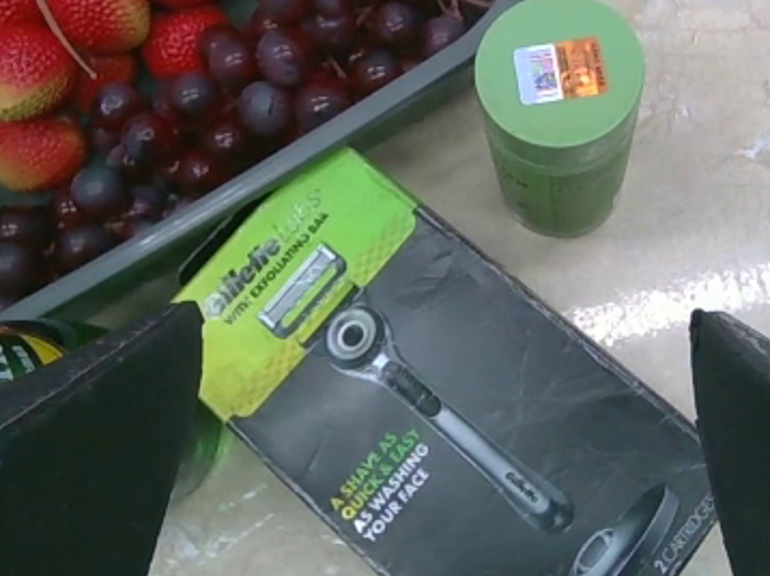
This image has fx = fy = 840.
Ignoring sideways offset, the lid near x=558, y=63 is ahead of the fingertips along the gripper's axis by 10.8 centimeters.
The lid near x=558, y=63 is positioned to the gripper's right.
